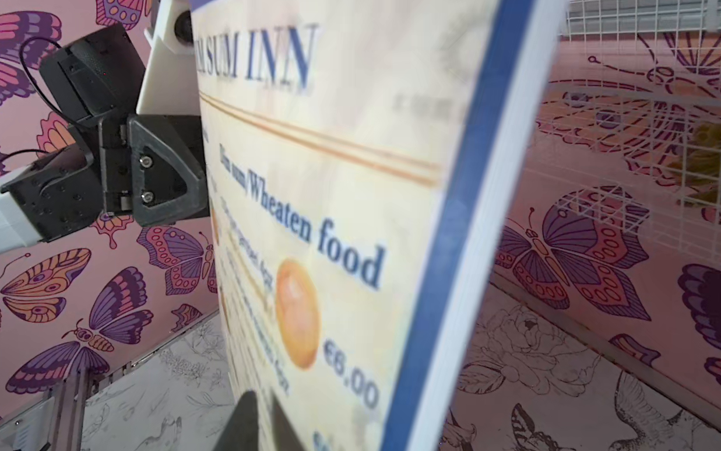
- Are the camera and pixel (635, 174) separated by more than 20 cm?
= yes
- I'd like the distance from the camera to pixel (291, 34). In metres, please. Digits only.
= 0.060
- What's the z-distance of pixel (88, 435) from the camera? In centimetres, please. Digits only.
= 66.6
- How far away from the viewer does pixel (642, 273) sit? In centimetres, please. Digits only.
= 48.9
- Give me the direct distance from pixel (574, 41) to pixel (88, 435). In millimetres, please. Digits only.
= 897
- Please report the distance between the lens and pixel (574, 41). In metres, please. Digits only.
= 0.406
